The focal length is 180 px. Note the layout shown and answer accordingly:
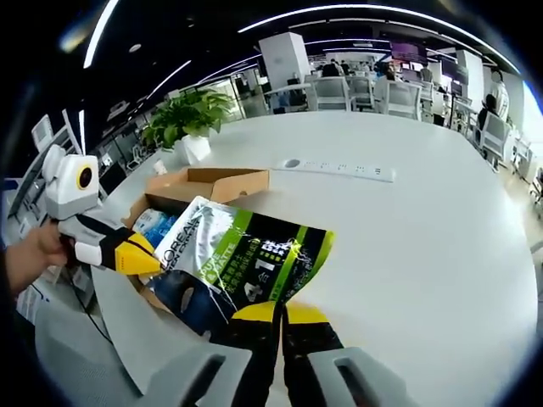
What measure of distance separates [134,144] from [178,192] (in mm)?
5563

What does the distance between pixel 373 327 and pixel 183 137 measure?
0.750m

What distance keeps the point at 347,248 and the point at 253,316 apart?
0.192 m

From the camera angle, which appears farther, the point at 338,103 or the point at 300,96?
the point at 300,96

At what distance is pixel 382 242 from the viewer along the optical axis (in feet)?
0.755

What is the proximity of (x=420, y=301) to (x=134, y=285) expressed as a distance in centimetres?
35.8

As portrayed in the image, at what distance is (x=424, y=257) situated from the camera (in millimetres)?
190

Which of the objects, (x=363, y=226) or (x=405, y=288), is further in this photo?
(x=363, y=226)

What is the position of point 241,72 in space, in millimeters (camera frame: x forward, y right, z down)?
(4383, -1265, -4889)

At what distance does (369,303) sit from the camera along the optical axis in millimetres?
178

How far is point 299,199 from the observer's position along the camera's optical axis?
338mm

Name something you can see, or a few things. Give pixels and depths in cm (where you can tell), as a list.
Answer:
- table [441, 229]
- open brown shoe box [212, 181]
- soft pouch [246, 254]: 14.7 cm
- white power strip [339, 170]: 37.9 cm
- potted plant [191, 114]: 51.8 cm

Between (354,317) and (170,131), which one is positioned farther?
(170,131)

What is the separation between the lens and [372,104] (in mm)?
2081

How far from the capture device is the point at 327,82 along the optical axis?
1700 millimetres

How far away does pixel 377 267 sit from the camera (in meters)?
0.206

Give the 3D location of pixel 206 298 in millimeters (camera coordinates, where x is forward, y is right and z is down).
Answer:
(128, -60, 66)

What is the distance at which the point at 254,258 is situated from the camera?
0.471 ft
